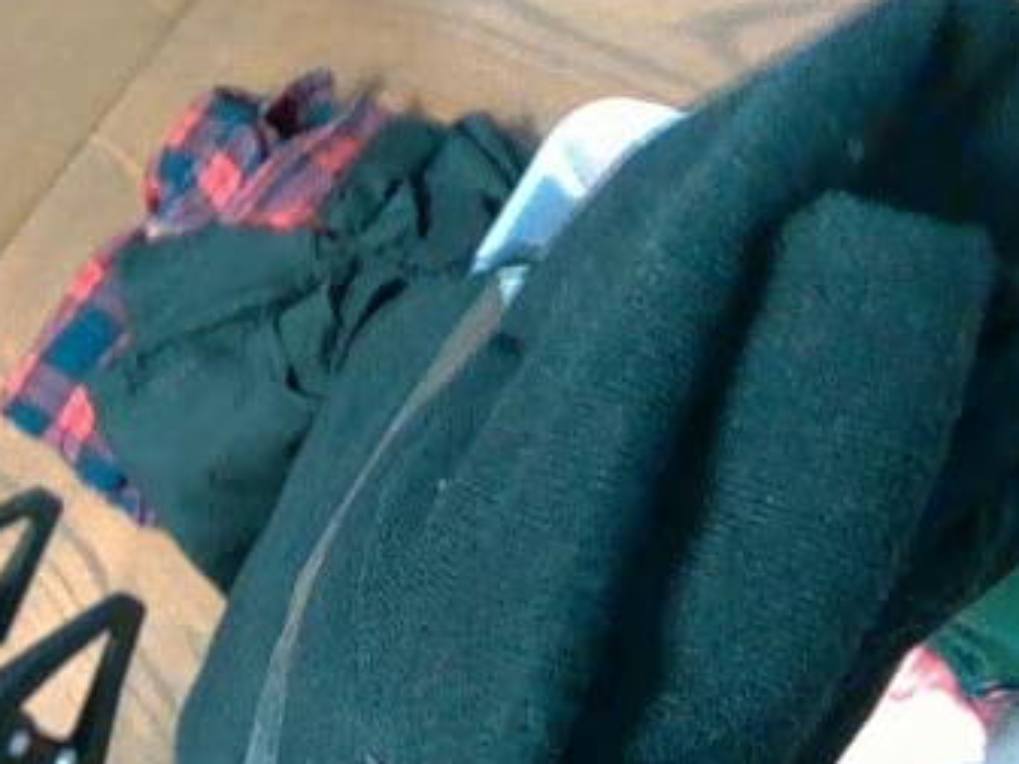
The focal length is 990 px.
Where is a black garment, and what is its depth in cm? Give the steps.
Location: (253, 298)
Edges: (130, 479), (392, 123)
Size in pixels = sqrt((392 - 130)**2 + (479 - 123)**2) = 442 px
Physical size ~ 25.8 cm
Depth = focal length * physical size / size in pixels = 990 * 25.8 / 442 = 57.8 cm
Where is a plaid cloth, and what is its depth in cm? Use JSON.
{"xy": [253, 162], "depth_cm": 62.8}
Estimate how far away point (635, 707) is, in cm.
7.5
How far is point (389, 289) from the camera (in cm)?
53.2
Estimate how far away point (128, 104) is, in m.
0.847
